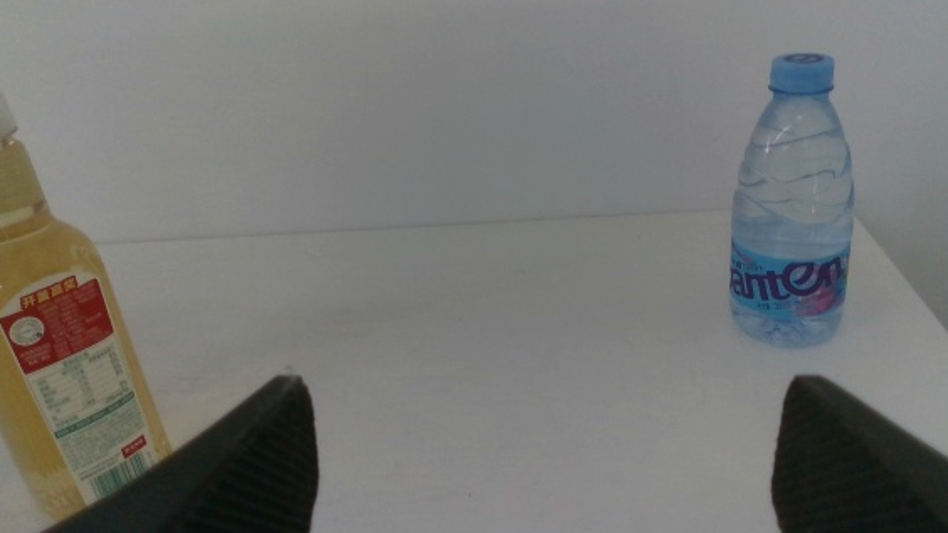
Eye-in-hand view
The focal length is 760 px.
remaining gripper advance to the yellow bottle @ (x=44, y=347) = 0.169 meters
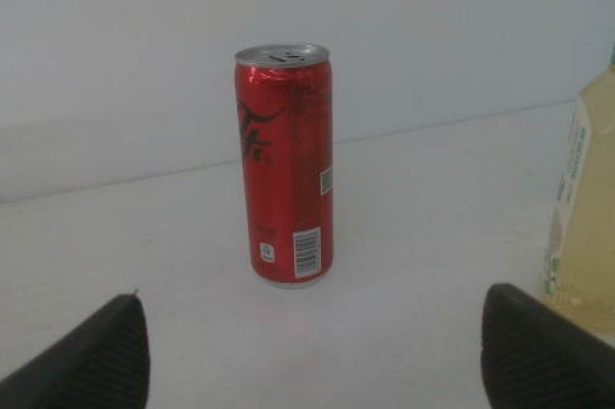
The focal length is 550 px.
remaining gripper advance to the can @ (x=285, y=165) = 0.191 meters
